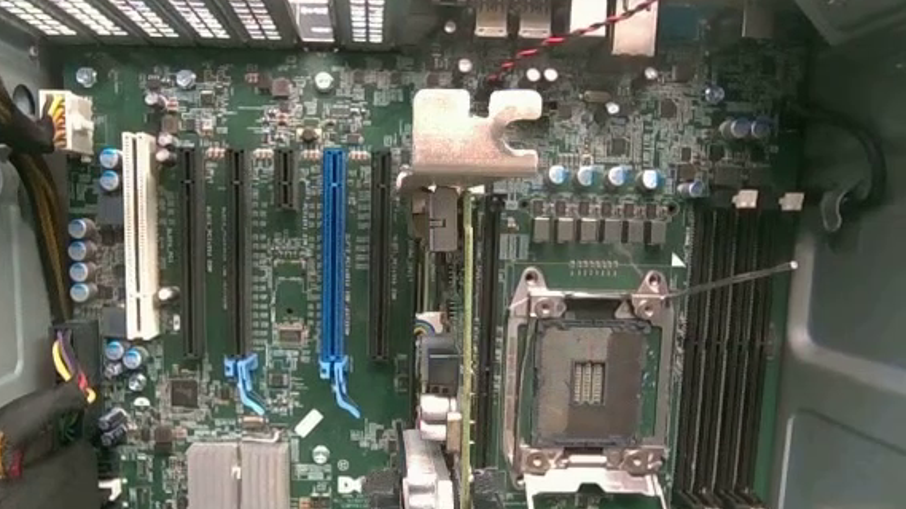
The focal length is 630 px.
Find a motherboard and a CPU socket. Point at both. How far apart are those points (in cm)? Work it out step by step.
Motherboard: at (287, 309), depth ≈ 27.7 cm
CPU socket: at (588, 377), depth ≈ 28.4 cm
Gap in the image plane ≈ 13.8 cm
Depth gap = 28.4 − 27.7 = 0.7 cm
Total distance = √(gap in the image plane² + depth gap²) = √(13.8² + 0.7²) = 13.8 cm
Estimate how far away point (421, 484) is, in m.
0.138
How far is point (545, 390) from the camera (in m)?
0.283
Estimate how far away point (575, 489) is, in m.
0.277
